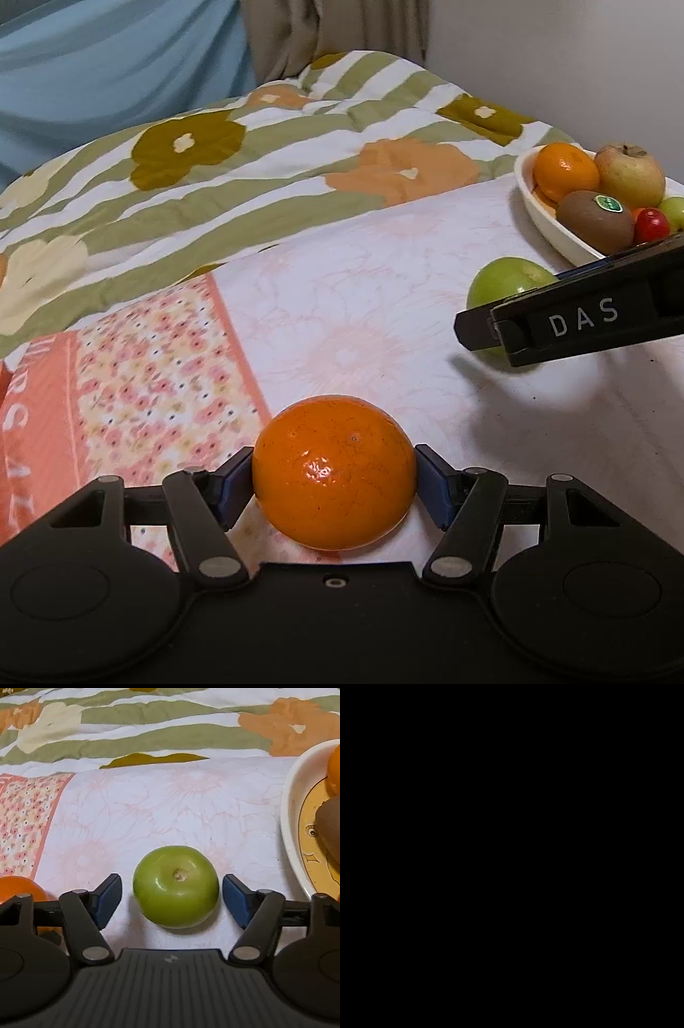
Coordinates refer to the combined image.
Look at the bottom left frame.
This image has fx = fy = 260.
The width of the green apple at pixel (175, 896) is 5 cm.
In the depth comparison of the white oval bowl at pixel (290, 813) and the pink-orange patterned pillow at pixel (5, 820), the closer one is the white oval bowl.
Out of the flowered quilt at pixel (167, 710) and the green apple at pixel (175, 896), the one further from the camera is the flowered quilt.
